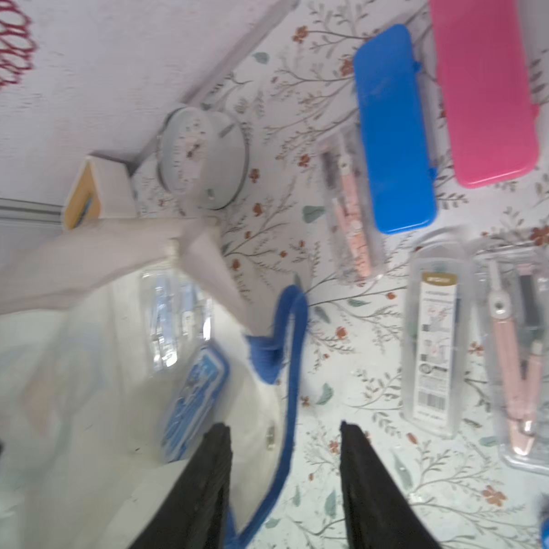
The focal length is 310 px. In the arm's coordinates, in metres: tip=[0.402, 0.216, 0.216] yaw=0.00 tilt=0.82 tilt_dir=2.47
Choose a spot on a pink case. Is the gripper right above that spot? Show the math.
Pink case: pixel (483, 91)
Going straight down, the gripper lands at: (442, 343)
Error right in the image ≈ 0.028 m
Error up in the image ≈ 0.174 m
Image right, in the arm's axes = (cos(yaw), sin(yaw)) = (cos(0.00), sin(0.00)) = (1.000, 0.000)
Image up, in the arm's axes = (-sin(yaw), cos(yaw)) = (0.000, 1.000)
Move = error right * image right + error up * image up = 0.028 * (1.000, 0.000) + 0.174 * (0.000, 1.000) = (0.028, 0.174) m
New position = tip + move = (0.402, 0.216) + (0.028, 0.174) = (0.430, 0.390) m
Length of the move = sqrt(0.028^2 + 0.174^2) = 0.176 m
Lined up (within 0.02 m)? 0.176 >= 0.02, so no
